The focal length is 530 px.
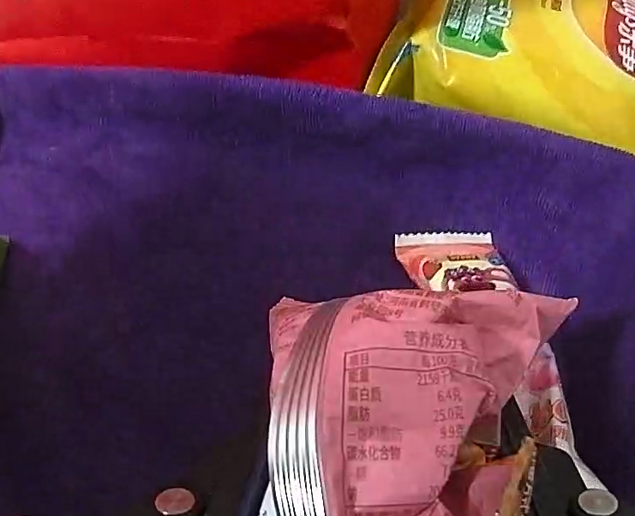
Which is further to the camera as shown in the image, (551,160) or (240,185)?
(240,185)

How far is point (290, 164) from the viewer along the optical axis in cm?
20.4

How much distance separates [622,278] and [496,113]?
82mm

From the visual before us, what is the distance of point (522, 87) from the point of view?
0.183 metres

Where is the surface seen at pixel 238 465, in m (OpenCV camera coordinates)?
(-0.015, 0.037, 0.088)

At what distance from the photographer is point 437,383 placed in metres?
0.084

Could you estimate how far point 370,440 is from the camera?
0.079 metres

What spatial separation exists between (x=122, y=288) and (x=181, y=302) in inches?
1.02

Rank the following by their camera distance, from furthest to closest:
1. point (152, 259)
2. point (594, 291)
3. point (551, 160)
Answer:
point (152, 259), point (551, 160), point (594, 291)

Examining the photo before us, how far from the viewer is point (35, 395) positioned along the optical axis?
0.543ft

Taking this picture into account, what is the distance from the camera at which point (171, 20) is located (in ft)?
0.618

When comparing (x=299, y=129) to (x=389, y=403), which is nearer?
(x=389, y=403)

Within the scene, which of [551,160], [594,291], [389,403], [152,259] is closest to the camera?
[389,403]

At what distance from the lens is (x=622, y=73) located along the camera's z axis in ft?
0.598

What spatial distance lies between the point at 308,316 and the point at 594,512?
0.062m

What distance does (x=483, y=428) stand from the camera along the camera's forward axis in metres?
0.091

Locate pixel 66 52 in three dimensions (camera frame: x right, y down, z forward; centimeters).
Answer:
(-12.2, -9.7, 21.8)

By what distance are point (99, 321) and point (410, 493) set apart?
0.143 meters

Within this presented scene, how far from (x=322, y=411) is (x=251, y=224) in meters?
0.124

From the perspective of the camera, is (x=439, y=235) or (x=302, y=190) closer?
(x=439, y=235)

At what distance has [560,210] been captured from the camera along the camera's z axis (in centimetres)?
16.6

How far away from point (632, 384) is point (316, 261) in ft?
0.362

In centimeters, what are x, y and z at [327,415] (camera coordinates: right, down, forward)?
(0.1, 2.5, 8.0)
